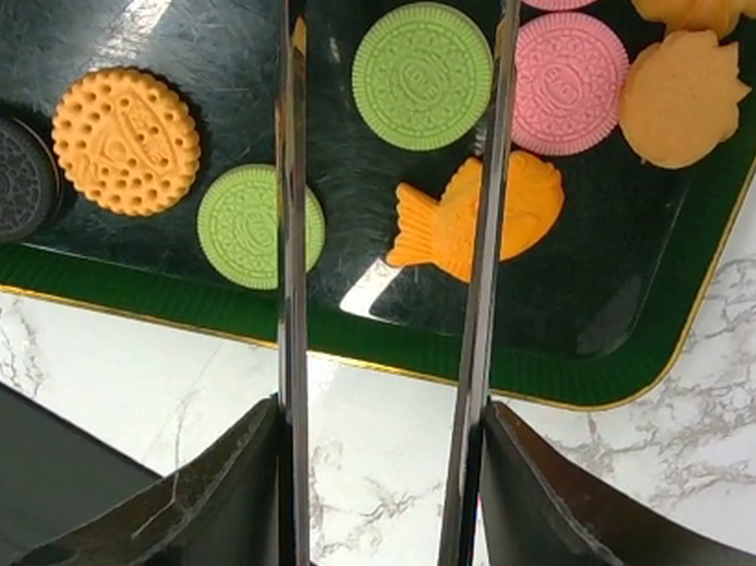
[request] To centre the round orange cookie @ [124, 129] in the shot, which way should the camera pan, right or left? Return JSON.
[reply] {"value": "left"}
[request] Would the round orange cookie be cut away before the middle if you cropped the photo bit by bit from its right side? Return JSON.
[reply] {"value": "no"}
